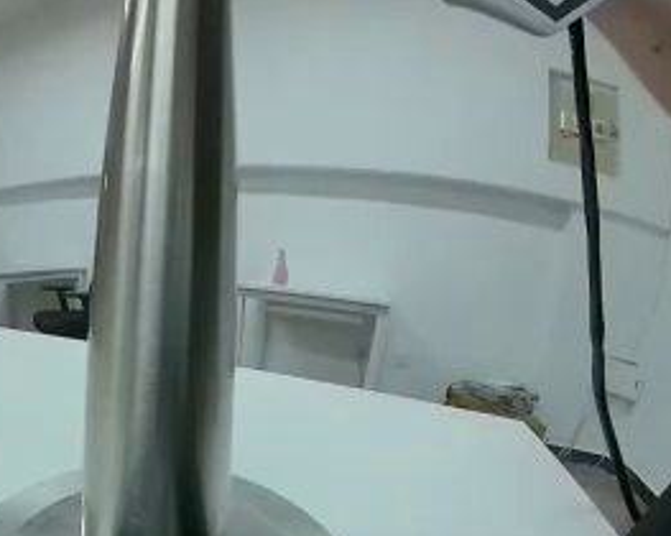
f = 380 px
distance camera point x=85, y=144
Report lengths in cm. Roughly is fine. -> 256 cm
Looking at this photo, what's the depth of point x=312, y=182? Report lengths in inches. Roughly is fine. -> 99 in
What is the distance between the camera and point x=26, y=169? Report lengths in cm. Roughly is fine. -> 259 cm
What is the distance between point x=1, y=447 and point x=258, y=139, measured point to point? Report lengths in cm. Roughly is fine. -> 251 cm
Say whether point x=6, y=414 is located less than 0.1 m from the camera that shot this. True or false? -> false
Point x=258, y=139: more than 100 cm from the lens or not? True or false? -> true
